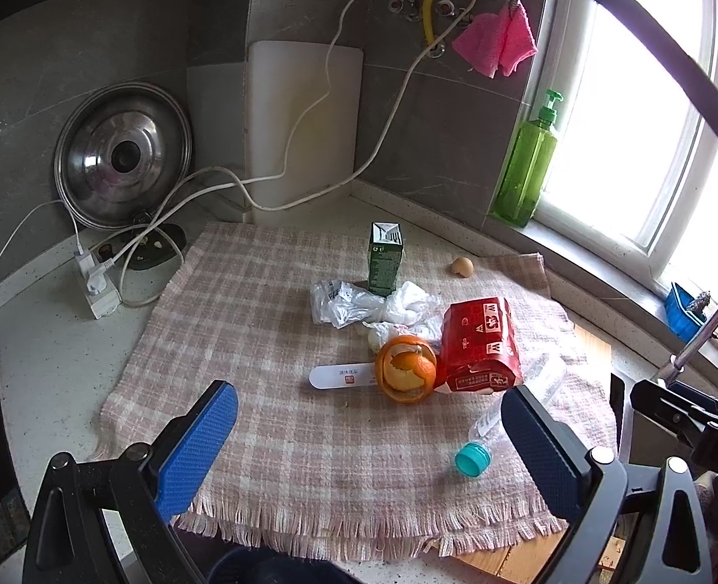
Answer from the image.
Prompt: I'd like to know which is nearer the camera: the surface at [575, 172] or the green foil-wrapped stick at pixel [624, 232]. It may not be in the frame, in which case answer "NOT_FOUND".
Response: NOT_FOUND

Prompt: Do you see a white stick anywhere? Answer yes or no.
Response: yes

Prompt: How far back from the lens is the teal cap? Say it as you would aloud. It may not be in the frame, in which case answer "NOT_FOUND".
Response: twenty-five centimetres

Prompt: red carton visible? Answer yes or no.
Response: yes

